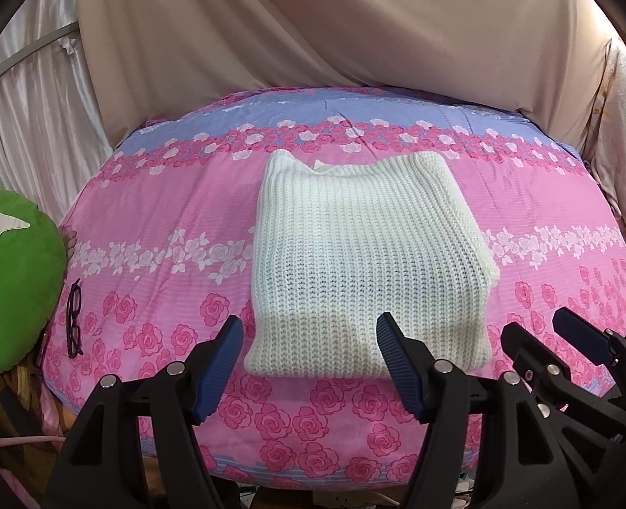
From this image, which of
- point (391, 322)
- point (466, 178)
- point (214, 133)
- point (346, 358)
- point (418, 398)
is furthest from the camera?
point (214, 133)

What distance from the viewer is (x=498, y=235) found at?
295 mm

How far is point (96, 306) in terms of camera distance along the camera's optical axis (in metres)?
0.263

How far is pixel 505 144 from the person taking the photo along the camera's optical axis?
1.396 feet

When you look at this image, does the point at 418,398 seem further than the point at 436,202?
No

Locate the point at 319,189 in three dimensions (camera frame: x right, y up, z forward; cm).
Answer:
(0.7, 6.6, 25.2)

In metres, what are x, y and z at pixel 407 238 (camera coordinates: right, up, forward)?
(0.086, 0.015, 0.219)

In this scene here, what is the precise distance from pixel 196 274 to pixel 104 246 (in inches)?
8.74

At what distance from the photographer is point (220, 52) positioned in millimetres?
485

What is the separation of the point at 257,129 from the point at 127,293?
39.3 cm

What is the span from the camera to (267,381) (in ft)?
0.714

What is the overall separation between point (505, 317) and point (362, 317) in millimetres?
196

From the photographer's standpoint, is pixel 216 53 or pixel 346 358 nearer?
pixel 346 358

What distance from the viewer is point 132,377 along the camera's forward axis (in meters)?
0.210

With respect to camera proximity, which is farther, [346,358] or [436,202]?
[436,202]

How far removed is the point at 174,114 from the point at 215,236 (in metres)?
0.602

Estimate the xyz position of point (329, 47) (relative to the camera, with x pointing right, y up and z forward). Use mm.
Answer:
(43, 513, 472)

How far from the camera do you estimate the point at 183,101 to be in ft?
1.928

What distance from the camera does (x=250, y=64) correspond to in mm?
542

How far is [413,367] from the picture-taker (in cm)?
7.8

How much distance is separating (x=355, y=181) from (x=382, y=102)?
0.405 m

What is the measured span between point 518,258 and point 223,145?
0.542 metres

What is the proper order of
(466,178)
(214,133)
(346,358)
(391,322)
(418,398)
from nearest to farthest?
1. (418,398)
2. (391,322)
3. (346,358)
4. (466,178)
5. (214,133)
